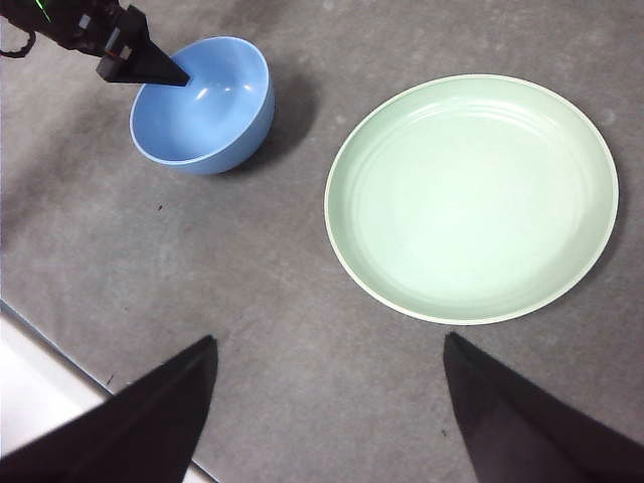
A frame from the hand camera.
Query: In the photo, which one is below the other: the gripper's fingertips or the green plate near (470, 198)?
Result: The gripper's fingertips.
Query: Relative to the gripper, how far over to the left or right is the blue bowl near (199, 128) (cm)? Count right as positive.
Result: -12.6
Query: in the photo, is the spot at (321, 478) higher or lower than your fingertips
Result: Lower.
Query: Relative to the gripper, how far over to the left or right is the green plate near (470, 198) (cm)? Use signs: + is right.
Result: 10.5
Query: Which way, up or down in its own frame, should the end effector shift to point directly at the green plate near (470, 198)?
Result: down
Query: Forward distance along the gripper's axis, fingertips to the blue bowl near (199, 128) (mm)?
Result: 346
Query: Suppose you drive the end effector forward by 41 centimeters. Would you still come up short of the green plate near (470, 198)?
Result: No.
